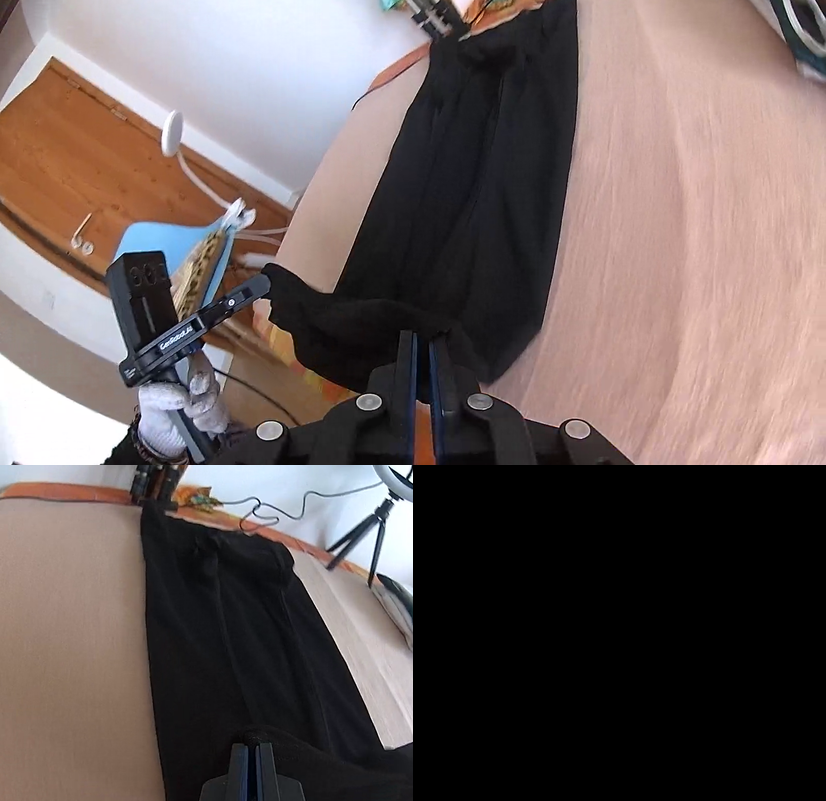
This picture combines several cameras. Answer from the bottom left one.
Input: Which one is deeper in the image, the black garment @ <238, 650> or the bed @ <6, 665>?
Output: Farther: the black garment
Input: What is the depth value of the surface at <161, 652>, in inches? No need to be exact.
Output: 10 inches, roughly.
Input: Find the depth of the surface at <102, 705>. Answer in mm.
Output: About 212 millimetres.
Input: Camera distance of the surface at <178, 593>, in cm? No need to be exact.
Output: Around 33 centimetres.
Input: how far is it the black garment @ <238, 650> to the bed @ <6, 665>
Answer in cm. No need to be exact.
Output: I get 21 centimetres.
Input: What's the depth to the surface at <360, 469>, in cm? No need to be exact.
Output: Close to 55 centimetres.
